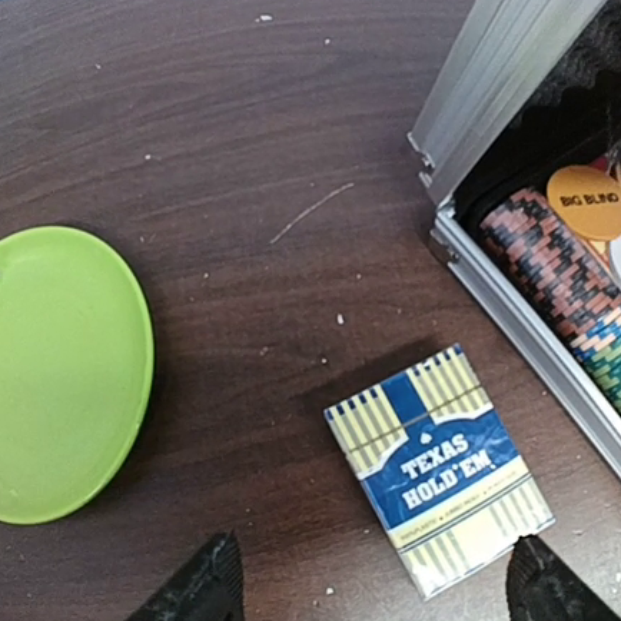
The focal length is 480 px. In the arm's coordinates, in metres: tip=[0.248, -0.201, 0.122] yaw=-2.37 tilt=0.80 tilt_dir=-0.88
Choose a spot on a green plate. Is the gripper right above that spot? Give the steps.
Green plate: at (37, 364)
Spot straight below the gripper: (353, 527)
Error right in the image ≈ -0.164 m
Error up in the image ≈ 0.066 m
Image right, in the arm's axes = (cos(yaw), sin(yaw)) = (cos(-2.37), sin(-2.37)) = (-0.717, -0.697)
Image up, in the arm's axes = (-sin(yaw), cos(yaw)) = (0.697, -0.717)
Move = error right * image right + error up * image up = -0.164 * (-0.717, -0.697) + 0.066 * (0.697, -0.717) = (0.164, 0.067) m
Target = tip + move = (0.248, -0.201) + (0.164, 0.067) = (0.412, -0.134) m
Distance to move = sqrt(0.164^2 + 0.067^2) = 0.177 m
Lined up (within 0.02 m)? 0.177 >= 0.02, so no
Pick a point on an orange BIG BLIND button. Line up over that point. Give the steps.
Orange BIG BLIND button: at (588, 199)
Spot straight below the gripper: (353, 527)
Error right in the image ≈ 0.117 m
Error up in the image ≈ 0.154 m
Image right, in the arm's axes = (cos(yaw), sin(yaw)) = (cos(-2.37), sin(-2.37)) = (-0.717, -0.697)
Image up, in the arm's axes = (-sin(yaw), cos(yaw)) = (0.697, -0.717)
Move = error right * image right + error up * image up = 0.117 * (-0.717, -0.697) + 0.154 * (0.697, -0.717) = (0.023, -0.192) m
Target = tip + move = (0.248, -0.201) + (0.023, -0.192) = (0.271, -0.393) m
Distance to move = sqrt(0.023^2 + (-0.192)^2) = 0.193 m
Already lined up (within 0.02 m)? 0.193 >= 0.02, so no
